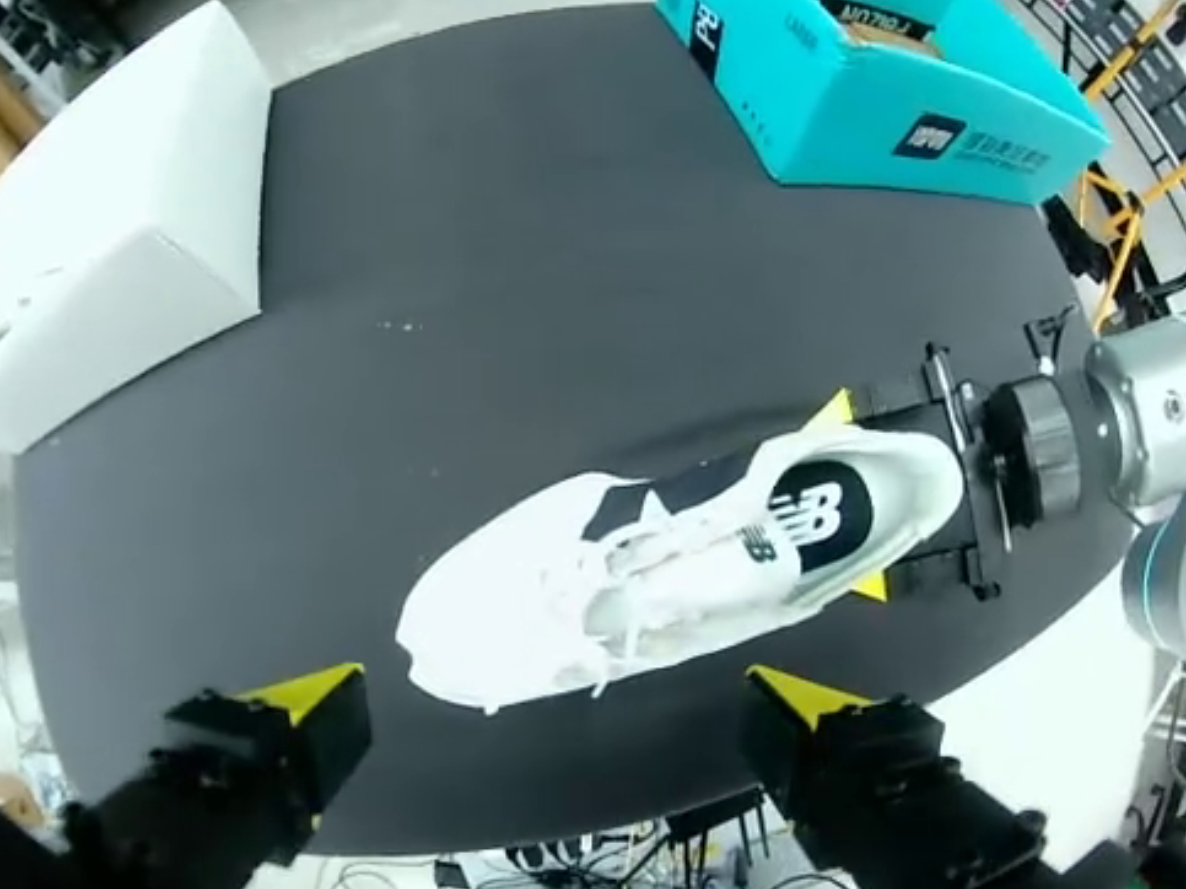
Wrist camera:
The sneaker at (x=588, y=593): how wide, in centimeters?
About 8.7 centimeters

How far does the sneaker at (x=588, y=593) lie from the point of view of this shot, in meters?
About 0.224 meters

